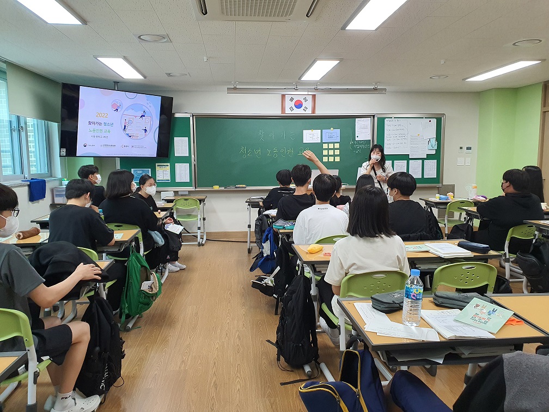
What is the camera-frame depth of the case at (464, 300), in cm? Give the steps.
Edges: (432, 298), (491, 301)
Physical span across the line of sight ≈ 23.0 cm
Span in the image = √((491 - 432)² + (301 - 298)²) = 59 px
Focal length ≈ 410 px
Distance = focal length · physical span / span in the image = 410 · 23.0 / 59 = 159.8 cm
